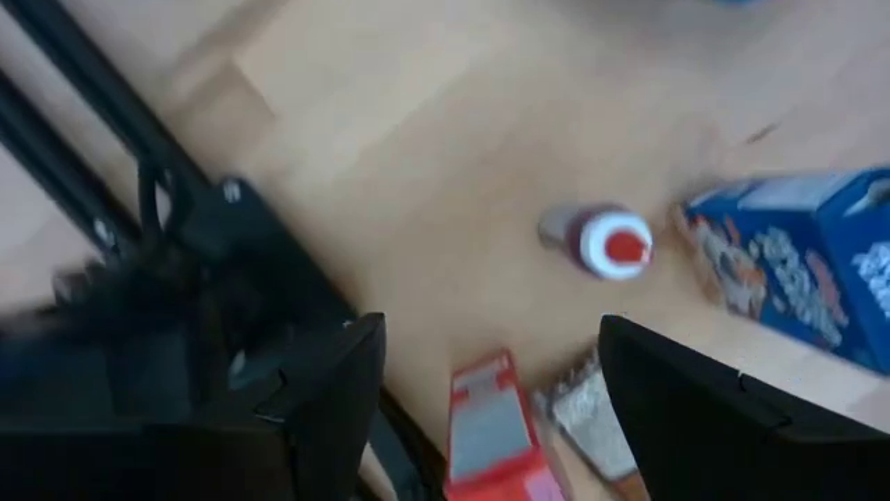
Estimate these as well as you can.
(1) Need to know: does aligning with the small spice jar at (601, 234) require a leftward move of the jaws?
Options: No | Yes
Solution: No
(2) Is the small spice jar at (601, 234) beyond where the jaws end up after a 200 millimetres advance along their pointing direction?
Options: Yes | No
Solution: No
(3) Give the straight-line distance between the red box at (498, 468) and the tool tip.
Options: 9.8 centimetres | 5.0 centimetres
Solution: 9.8 centimetres
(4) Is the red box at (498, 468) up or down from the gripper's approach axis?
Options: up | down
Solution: down
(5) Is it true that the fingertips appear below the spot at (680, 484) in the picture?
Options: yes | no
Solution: no
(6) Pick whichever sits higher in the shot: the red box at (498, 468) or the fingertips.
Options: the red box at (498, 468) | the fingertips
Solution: the fingertips
